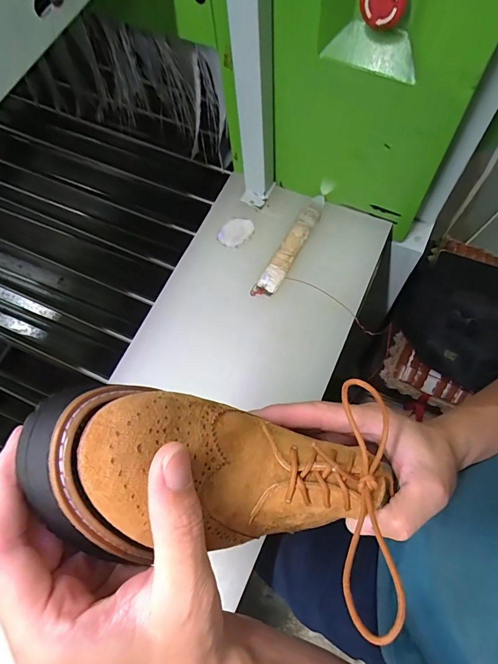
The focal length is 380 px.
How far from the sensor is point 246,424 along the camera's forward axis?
0.218 meters

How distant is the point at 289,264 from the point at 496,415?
0.289 metres

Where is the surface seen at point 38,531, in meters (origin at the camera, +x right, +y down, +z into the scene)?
(-0.098, 0.095, 0.173)

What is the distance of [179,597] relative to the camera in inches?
6.06

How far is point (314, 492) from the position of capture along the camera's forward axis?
0.206m

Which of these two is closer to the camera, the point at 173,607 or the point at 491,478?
the point at 173,607

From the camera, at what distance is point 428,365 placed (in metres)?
0.643

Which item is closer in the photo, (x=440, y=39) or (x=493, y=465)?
(x=493, y=465)

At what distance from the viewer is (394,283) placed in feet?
2.046

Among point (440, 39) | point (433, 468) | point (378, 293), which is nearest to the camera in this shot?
point (433, 468)

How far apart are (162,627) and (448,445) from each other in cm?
23.6

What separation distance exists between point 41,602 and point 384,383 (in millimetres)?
633

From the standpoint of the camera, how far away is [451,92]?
371 mm

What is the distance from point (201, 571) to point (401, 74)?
0.440 m

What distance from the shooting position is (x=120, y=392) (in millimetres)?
204

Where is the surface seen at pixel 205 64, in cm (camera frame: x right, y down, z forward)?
(-4.9, -31.1, 50.5)

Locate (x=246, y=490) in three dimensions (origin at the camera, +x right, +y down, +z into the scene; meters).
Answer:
(-0.001, 0.090, 0.201)

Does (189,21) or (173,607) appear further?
(189,21)

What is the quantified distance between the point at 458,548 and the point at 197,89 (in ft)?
1.936

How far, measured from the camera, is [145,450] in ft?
0.542

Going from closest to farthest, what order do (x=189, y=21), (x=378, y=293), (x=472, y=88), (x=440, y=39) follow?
(x=472, y=88) → (x=189, y=21) → (x=440, y=39) → (x=378, y=293)

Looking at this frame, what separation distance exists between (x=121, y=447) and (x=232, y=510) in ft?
0.255
